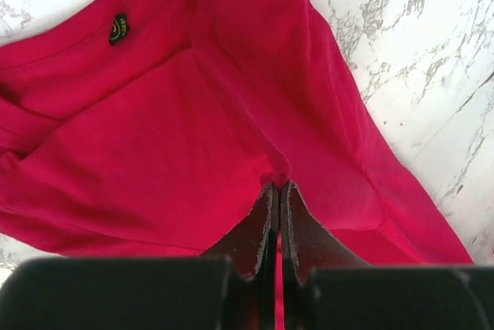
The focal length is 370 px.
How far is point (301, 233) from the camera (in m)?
0.094
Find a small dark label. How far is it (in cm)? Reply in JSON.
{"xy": [121, 27], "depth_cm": 22.0}
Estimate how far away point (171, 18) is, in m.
0.239
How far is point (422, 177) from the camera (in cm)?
43.3
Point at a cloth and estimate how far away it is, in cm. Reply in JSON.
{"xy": [138, 145], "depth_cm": 26.4}
